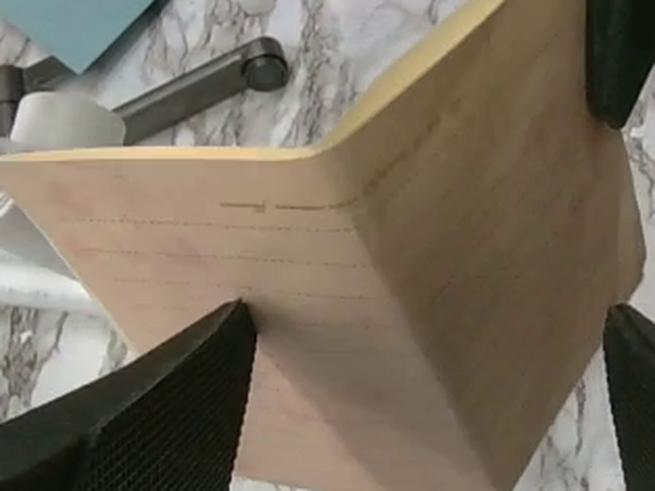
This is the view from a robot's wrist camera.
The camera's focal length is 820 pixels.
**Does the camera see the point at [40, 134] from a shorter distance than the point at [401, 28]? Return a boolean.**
True

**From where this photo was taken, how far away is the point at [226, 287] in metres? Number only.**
0.145

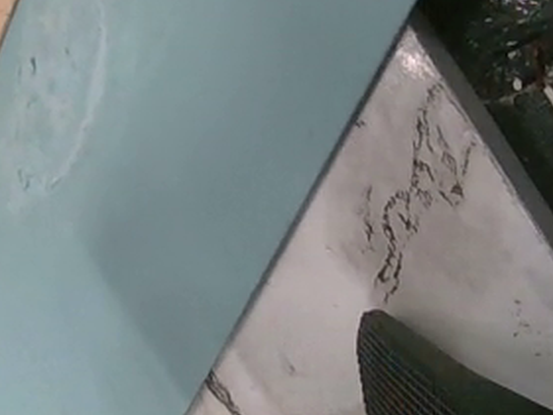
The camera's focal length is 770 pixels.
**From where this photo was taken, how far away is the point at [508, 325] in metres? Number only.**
0.143

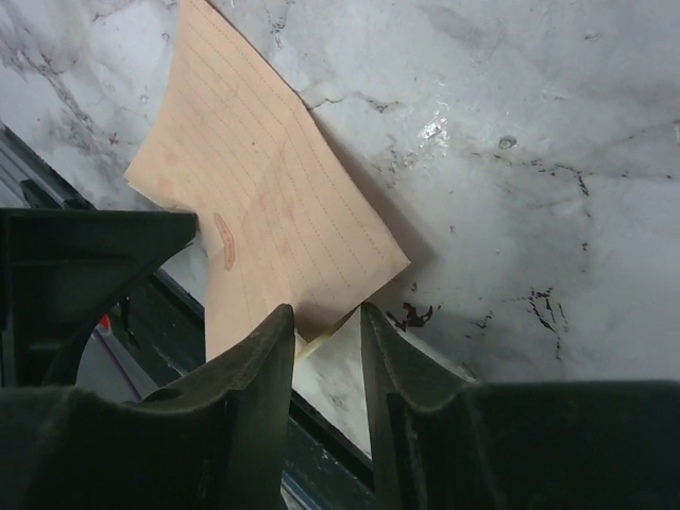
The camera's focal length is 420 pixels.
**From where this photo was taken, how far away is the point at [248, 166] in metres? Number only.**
0.173

